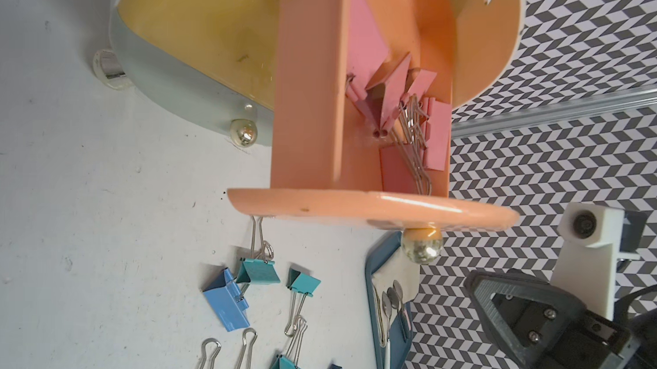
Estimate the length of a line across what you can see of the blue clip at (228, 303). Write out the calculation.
Real span ≈ 5.4 cm
Edge pixels: (214, 279), (242, 327)
Span in the image = √((242 - 214)² + (327 - 279)²) = 56 px
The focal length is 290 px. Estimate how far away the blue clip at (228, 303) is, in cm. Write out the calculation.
Distance from the camera = focal length × real span / span in the image = 290 × 5.4 / 56 = 28.0 cm
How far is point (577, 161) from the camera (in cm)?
70.5
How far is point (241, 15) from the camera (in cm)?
13.2
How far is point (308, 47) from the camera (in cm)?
10.2
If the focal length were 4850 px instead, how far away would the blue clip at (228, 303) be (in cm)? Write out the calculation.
Distance from the camera = focal length × real span / span in the image = 4850 × 5.4 / 56 = 467.7 cm
